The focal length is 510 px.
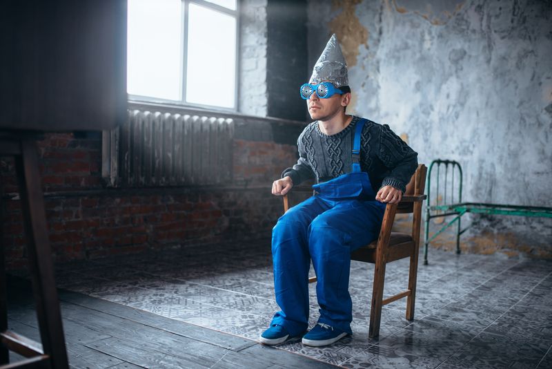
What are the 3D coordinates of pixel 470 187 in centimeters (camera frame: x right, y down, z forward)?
(186, 3, 488)

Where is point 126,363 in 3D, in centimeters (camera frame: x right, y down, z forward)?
(-57, 68, 195)

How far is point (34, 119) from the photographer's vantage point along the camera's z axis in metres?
1.15

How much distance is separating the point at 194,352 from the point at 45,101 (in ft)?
4.17

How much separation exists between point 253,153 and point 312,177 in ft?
8.90

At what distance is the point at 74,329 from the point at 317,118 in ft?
4.86

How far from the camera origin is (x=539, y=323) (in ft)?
8.55

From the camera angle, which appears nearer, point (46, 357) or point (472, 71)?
point (46, 357)

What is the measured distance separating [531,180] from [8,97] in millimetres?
4475

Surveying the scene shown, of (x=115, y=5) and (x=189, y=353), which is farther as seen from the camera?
(x=189, y=353)

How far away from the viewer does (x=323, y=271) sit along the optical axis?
7.06 ft

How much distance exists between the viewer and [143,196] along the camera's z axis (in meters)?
4.35

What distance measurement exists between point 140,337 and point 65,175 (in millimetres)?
2010

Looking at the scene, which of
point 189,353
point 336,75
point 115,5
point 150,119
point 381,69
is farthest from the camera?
point 381,69

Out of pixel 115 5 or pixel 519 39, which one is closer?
pixel 115 5

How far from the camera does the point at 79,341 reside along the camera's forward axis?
216 centimetres

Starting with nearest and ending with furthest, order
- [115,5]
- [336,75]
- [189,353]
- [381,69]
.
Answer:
[115,5] → [189,353] → [336,75] → [381,69]

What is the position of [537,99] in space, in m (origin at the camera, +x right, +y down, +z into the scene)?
(2.31, -0.75, 4.51)

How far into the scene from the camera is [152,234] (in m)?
4.43

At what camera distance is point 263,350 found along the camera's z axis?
2111 mm

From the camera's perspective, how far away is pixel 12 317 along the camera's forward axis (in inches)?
97.4

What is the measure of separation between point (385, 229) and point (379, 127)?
1.62ft

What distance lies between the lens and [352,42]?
571 cm
